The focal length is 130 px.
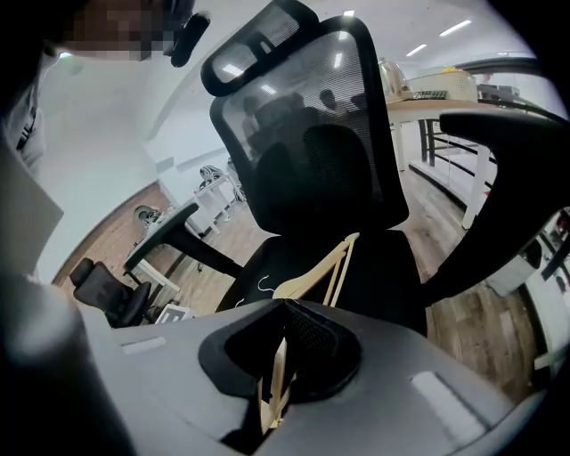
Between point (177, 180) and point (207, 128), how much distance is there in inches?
73.33

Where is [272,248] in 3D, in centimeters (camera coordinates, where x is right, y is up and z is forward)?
(-4.4, -6.3, 48.3)

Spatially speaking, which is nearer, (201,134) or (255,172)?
(255,172)

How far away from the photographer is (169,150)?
189.6cm

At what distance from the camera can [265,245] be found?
516mm

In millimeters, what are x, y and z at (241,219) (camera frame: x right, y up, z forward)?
(-746, 194, 2249)

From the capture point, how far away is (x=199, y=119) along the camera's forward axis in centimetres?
250.8

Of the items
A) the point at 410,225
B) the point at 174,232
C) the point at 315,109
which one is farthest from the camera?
the point at 410,225

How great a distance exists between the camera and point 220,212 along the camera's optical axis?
3.056 m

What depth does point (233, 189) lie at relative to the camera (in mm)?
3203

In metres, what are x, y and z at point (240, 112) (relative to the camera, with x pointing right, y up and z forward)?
(-0.130, 0.340, 0.303)

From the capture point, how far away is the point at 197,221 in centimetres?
236.7

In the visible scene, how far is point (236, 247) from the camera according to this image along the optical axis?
63.28 inches

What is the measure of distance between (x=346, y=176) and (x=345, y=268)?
0.707 feet

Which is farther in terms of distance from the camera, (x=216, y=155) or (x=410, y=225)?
(x=216, y=155)

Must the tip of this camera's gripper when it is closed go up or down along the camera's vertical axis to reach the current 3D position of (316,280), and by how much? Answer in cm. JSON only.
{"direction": "down", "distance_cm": 6.5}

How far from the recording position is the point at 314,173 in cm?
31.9

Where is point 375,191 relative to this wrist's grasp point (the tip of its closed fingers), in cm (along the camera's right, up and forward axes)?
(21.6, 14.3, 16.6)

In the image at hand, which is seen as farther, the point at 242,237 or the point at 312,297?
the point at 242,237

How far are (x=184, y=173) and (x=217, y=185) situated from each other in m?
0.758

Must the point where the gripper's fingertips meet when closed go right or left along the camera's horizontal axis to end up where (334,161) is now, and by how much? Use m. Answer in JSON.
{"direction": "right", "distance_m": 0.121}

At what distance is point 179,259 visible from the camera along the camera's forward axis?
2.092 metres

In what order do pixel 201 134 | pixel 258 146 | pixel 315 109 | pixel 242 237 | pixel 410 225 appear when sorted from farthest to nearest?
pixel 201 134
pixel 242 237
pixel 410 225
pixel 258 146
pixel 315 109

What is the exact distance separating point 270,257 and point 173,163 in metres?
2.886

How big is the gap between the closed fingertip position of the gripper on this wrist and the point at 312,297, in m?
0.212

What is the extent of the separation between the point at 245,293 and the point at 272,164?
0.382m

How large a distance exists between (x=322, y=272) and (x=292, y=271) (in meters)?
0.089
